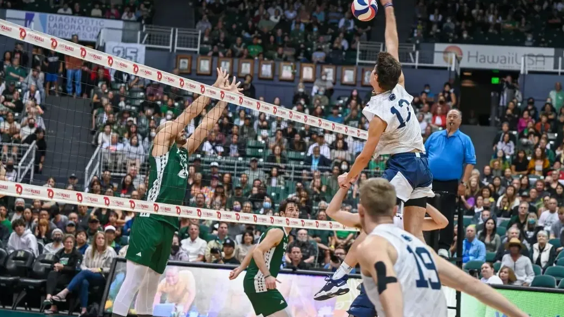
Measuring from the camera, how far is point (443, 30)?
98.2 ft

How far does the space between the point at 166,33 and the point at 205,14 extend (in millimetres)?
3226

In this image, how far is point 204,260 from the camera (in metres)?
15.1

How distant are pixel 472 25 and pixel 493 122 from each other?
5.23 metres

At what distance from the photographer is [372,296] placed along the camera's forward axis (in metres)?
4.73

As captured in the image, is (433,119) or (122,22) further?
(122,22)

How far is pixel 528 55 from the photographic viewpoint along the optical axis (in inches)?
1079

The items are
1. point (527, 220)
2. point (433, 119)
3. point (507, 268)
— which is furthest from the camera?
point (433, 119)

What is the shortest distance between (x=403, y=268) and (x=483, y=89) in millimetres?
27345

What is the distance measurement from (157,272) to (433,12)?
25248 millimetres

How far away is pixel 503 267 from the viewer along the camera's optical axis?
44.3 feet

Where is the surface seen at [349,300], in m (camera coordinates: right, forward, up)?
(1.16, 12.96, -2.43)

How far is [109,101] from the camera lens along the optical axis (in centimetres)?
1925

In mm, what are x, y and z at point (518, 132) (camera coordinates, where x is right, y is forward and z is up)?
(7341, 23446, 821)

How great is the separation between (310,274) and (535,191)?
7.32 metres

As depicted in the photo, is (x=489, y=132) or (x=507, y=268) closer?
(x=507, y=268)

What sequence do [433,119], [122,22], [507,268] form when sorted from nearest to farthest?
[507,268] < [433,119] < [122,22]

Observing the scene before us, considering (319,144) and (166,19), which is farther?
(166,19)

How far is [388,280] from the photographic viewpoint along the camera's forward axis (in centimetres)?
433

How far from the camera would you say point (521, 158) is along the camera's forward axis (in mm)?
21010

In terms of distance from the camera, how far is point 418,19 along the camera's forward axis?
102 feet

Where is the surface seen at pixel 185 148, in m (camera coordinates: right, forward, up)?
(-1.08, 8.47, 0.11)

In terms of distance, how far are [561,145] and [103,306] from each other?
14104 millimetres
